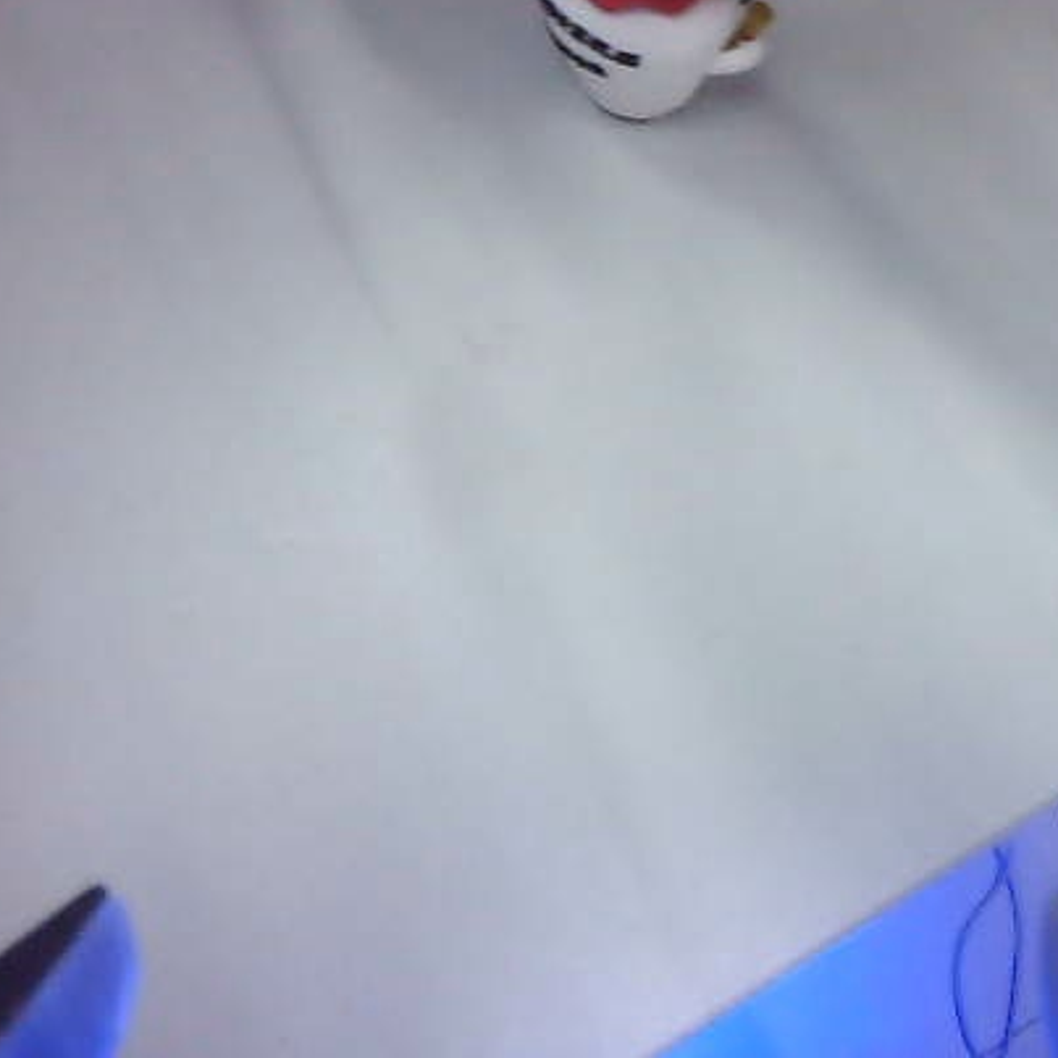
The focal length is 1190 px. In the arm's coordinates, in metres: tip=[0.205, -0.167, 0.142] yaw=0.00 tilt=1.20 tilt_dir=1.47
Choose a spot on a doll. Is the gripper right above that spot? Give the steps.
Doll: pixel (634, 40)
Going straight down, the gripper lands: below the image
Error right in the image ~ 0.011 m
Error up in the image ~ 0.234 m
Image right, in the arm's axes = (cos(yaw), sin(yaw)) = (cos(0.00), sin(0.00)) = (1.000, 0.000)
Image up, in the arm's axes = (-sin(yaw), cos(yaw)) = (0.000, 1.000)
Move = error right * image right + error up * image up = 0.011 * (1.000, 0.000) + 0.234 * (0.000, 1.000) = (0.011, 0.234) m
New position = tip + move = (0.205, -0.167) + (0.011, 0.234) = (0.216, 0.067) m
Distance to move = sqrt(0.011**2 + 0.234**2) = 0.234 m
Lined up (within 0.02 m)? 0.234 >= 0.02, so no
